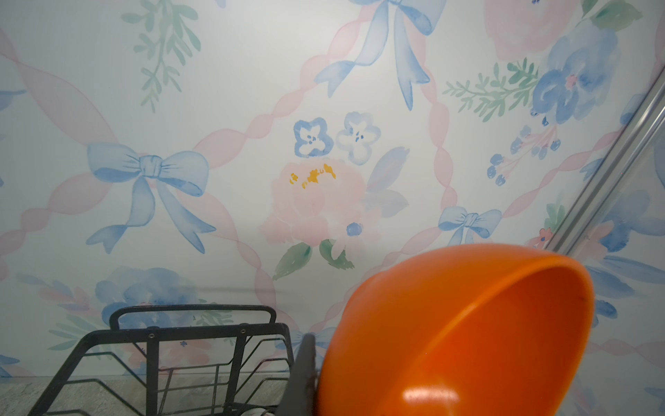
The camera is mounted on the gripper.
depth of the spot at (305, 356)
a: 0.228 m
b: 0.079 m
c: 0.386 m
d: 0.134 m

b

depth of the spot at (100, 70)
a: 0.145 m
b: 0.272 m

b

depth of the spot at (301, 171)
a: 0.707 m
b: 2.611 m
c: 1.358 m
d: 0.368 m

d

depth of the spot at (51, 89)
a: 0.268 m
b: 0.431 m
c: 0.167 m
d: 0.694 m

a

